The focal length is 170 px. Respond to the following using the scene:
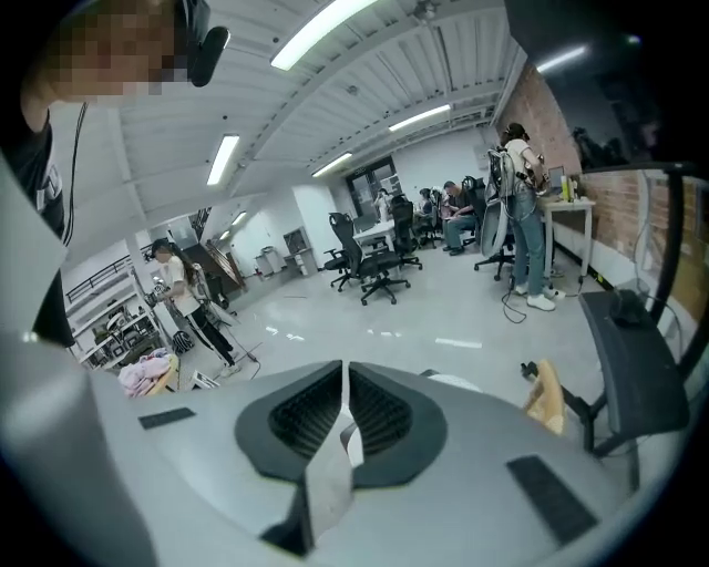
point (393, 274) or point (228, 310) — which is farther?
point (228, 310)

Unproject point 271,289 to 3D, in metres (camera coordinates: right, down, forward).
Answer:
(-1.953, 0.164, 4.158)

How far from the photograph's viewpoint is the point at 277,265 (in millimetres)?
5063

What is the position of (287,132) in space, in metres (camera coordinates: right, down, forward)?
(-0.976, -2.486, 2.114)

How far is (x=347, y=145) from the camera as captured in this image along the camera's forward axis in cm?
312.4

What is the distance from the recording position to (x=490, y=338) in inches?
35.85

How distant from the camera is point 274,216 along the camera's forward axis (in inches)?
169.64

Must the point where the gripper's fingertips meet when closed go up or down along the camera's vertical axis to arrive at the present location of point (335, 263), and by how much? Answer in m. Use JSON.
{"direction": "up", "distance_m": 0.370}

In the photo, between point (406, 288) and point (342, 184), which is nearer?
point (406, 288)

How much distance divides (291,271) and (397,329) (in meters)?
3.882

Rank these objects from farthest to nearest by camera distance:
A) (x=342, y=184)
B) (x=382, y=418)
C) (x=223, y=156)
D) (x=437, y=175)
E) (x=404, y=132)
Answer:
(x=342, y=184) → (x=437, y=175) → (x=404, y=132) → (x=223, y=156) → (x=382, y=418)

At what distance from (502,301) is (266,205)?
535.4cm

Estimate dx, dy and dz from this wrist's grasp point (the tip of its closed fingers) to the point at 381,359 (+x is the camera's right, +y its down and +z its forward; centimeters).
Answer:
(25.7, 49.6, 102.8)

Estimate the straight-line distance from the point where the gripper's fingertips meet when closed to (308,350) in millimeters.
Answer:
1548

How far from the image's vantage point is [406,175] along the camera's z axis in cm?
396.7

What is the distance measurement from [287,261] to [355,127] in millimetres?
3641

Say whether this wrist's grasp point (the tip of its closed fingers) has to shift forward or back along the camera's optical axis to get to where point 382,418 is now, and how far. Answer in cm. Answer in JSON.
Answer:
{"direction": "back", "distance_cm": 3.8}

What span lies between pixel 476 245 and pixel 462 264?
34.82 inches

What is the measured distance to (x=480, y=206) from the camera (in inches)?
55.47

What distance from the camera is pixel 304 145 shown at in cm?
272.5

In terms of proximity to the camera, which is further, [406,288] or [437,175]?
[437,175]

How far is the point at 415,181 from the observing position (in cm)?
391.6

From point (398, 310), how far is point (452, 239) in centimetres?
169.1

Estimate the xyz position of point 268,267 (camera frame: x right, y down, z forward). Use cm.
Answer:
(-252.7, -51.4, 511.9)

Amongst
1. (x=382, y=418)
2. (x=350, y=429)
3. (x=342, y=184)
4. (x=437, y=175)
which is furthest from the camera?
(x=342, y=184)

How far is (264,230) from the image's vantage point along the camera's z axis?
4711 mm

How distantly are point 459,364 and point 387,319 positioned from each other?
0.778 metres
